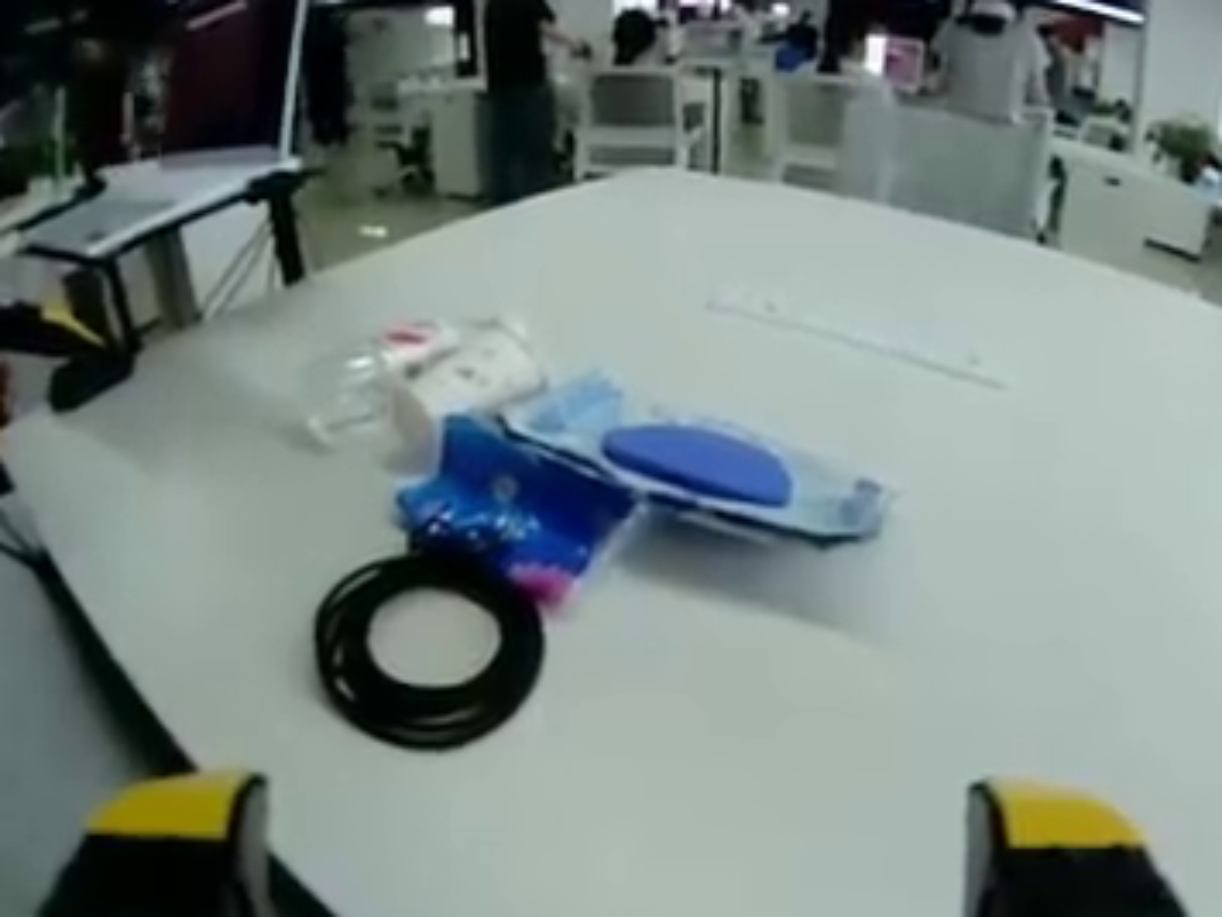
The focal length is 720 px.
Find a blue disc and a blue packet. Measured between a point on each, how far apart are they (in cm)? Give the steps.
Blue disc: pixel (722, 465), depth ≈ 38.4 cm
Blue packet: pixel (499, 499), depth ≈ 40.0 cm
Difference in the image plane ≈ 12.3 cm
Depth difference = 40.0 - 38.4 = 1.6 cm
Straight-line distance = sqrt(difference in the image plane^2 + depth difference^2) = sqrt(12.3^2 + 1.6^2) = 12.4 cm
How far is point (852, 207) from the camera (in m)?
1.051
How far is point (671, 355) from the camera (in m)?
0.576
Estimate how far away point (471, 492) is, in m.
0.405
